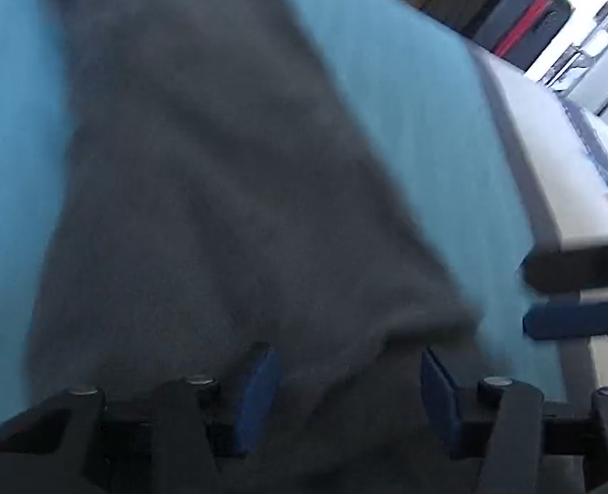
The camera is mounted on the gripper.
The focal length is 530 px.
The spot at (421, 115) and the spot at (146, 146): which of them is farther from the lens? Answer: the spot at (421, 115)
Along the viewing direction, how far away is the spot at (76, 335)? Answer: roughly 14.8 centimetres
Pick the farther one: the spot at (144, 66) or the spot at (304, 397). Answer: the spot at (144, 66)
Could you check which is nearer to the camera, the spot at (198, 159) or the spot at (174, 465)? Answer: the spot at (174, 465)
